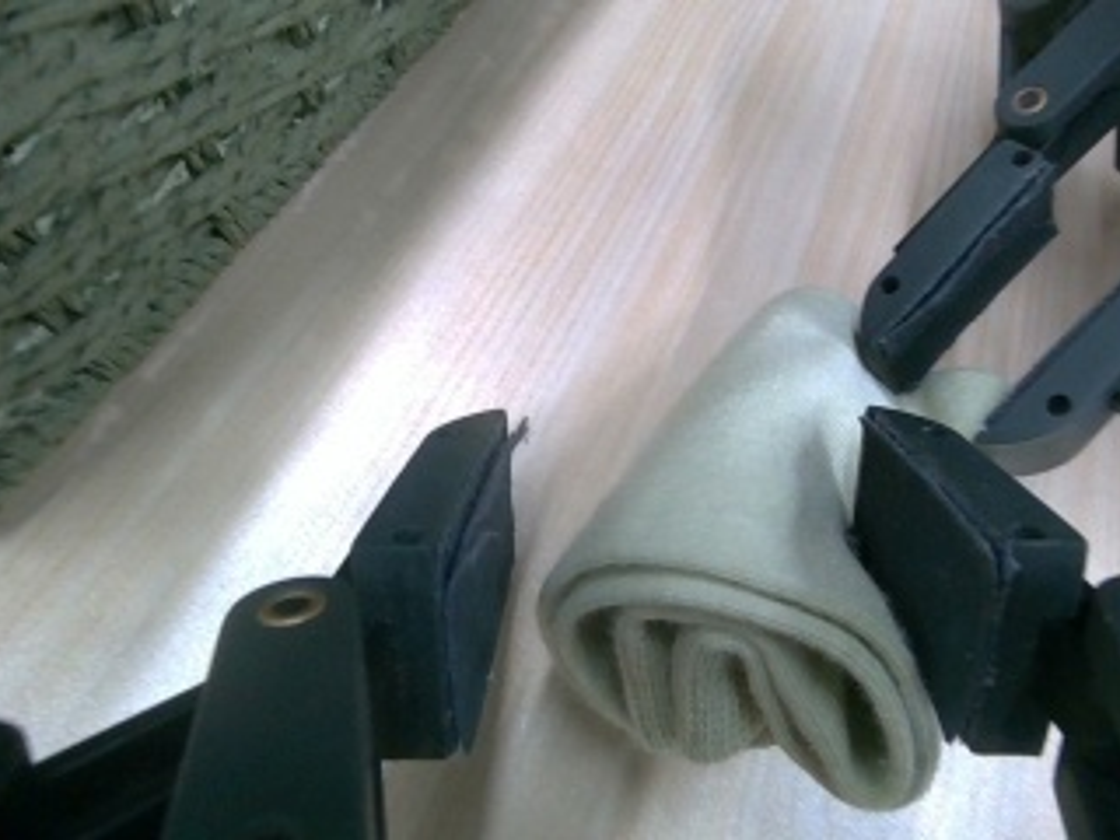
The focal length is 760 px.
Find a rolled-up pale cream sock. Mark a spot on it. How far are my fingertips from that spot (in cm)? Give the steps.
Where the fingertips would meet: pixel (678, 470), depth: about 11.4 cm
Rolled-up pale cream sock: pixel (719, 624), depth: about 7.9 cm
Forward = object depth - fingertip depth = 7.9 - 11.4 = -3.5 cm
Right of the fingertips: about 0.1 cm
Down from the fingertips: about 1.4 cm
Distance = sqrt(forward^2 + right^2 + down^2) = sqrt((-3.5)^2 + 0.1^2 + 1.4^2) = 3.8 cm
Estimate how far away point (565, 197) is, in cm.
15.6
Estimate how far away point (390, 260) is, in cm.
13.7
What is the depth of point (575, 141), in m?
0.165
